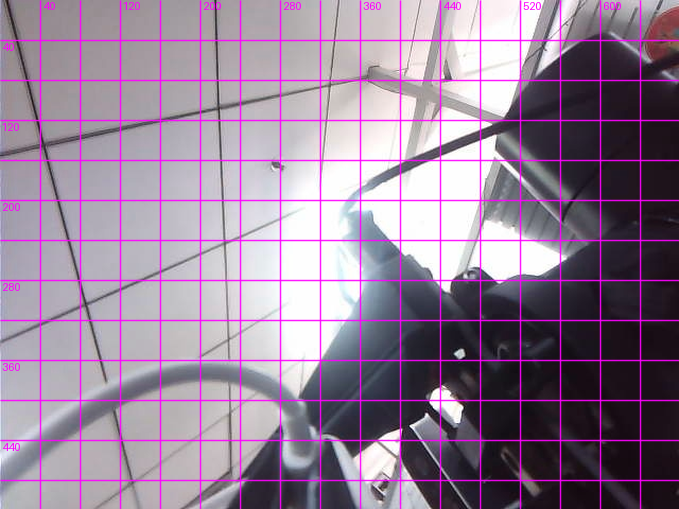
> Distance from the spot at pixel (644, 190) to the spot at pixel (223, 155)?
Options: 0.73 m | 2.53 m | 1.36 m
1.36 m
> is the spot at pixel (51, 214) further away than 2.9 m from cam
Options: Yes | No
No
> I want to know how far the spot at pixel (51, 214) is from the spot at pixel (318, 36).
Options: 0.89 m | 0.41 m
0.89 m
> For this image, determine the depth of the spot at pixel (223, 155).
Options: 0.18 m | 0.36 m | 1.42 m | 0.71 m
1.42 m
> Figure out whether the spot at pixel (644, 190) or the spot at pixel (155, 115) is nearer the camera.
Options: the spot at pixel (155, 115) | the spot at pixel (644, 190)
the spot at pixel (644, 190)
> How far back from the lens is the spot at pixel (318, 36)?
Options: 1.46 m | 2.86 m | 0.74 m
1.46 m
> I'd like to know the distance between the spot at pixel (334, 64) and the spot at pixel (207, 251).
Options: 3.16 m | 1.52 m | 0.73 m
0.73 m
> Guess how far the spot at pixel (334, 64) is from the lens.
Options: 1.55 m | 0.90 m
1.55 m
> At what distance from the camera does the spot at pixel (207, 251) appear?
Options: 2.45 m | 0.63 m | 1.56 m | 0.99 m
1.56 m
